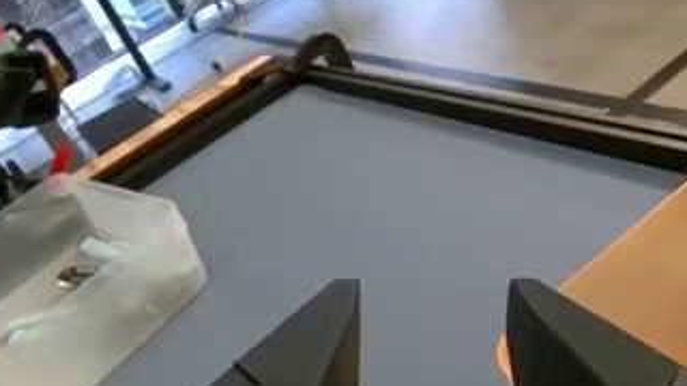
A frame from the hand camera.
Query: Which is the more faraway one, the point at (164, 16) or the point at (338, 324)?
A. the point at (164, 16)
B. the point at (338, 324)
Result: A. the point at (164, 16)
Query: distance camera the point at (278, 7)
A. 194.3 inches
B. 134.3 inches
Result: A. 194.3 inches
Query: What depth does the camera see the point at (544, 221) at?
A. 16.8 inches
B. 76.5 inches
C. 35.9 inches
Result: A. 16.8 inches
Query: Find the real distance, not the image one, between the point at (439, 37) and the point at (544, 221).
A. 59.9 inches
B. 116.3 inches
Result: B. 116.3 inches
